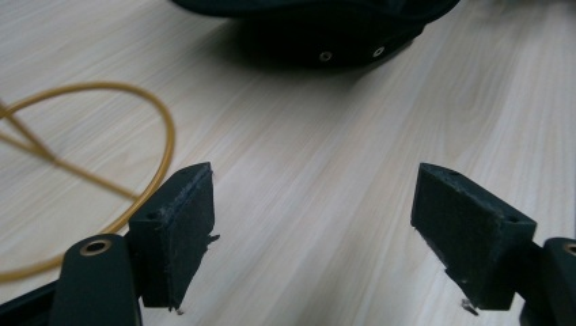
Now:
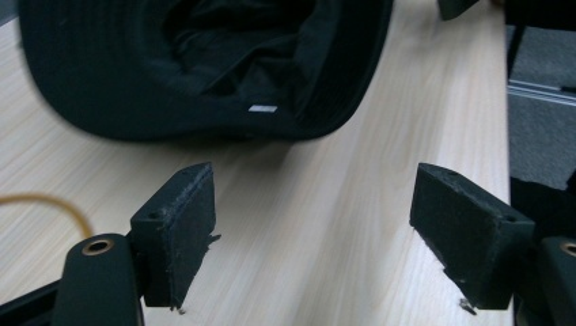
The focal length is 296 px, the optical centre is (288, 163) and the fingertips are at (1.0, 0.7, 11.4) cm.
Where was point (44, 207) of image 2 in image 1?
[128, 95]
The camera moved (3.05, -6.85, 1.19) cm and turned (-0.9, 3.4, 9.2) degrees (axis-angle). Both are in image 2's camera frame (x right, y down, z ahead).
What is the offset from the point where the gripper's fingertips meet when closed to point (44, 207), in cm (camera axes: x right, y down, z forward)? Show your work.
Match in image 1: (128, 95)
Lens distortion: small
Without the rotation = (128, 95) rotated by (0.9, -3.4, -9.2) degrees = (94, 117)
Disparity in y = 117 − 207 = -90 px
Pixels from centre = 117 − 163 = -46 px
Depth = (focal length × move down − pixels from centre × move ahead) ÷ disparity = (296 × (-6.85) − (-46) × 1.19) ÷ (-90) = (-2027.6 − (-54.74)) ÷ (-90) = -1972.86 ÷ (-90) = 21.9 cm
Right of the camera ≈ -18.3 cm
Down from the camera ≈ 3.3 cm
From the fingertips = (right, down, depth) − fingertips = (-18.3, 3.3, 21.9) − (1.0, 0.7, 11.4) = (-19.3, 2.6, 10.5) cm
Would closing now pinch that exact spot? no
